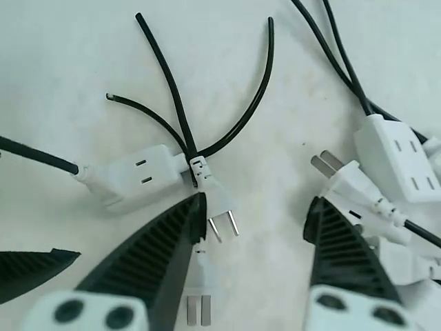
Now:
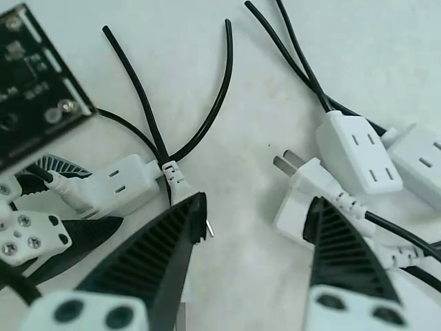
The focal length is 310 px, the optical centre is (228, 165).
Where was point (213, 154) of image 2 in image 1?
[246, 149]
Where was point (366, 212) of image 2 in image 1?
[406, 220]
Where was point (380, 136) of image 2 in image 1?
[422, 144]
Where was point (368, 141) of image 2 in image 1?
[410, 147]
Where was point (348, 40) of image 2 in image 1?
[393, 43]
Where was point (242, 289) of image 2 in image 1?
[267, 288]
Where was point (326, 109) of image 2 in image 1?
[367, 113]
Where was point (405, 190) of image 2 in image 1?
out of view
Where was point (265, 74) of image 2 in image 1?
[304, 72]
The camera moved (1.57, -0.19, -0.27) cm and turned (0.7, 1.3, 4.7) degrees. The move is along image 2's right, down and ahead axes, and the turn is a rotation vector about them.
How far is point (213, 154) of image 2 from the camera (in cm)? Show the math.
In image 1: (246, 149)
Lens distortion: small
Without the rotation = (246, 149) rotated by (-0.7, -1.3, -4.7) degrees = (238, 152)
Shift in x = 238 - 213 = 25 px
Pixels from centre = 238 - 228 = 10 px
Depth = (focal length × move right - pixels from centre × move ahead) / shift = (310 × 1.57 - 10 × (-0.27)) / 25 = (486.7 - (-2.7)) / 25 = 489.4 / 25 = 19.6 cm
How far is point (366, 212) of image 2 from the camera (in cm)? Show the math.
In image 1: (406, 220)
Lens distortion: small
Without the rotation = (406, 220) rotated by (-0.7, -1.3, -4.7) degrees = (401, 209)
Shift in x = 401 - 366 = 35 px
Pixels from centre = 401 - 228 = 173 px
Depth = (focal length × move right - pixels from centre × move ahead) / shift = (310 × 1.57 - 173 × (-0.27)) / 35 = (486.7 - (-46.71)) / 35 = 533.41 / 35 = 15.2 cm
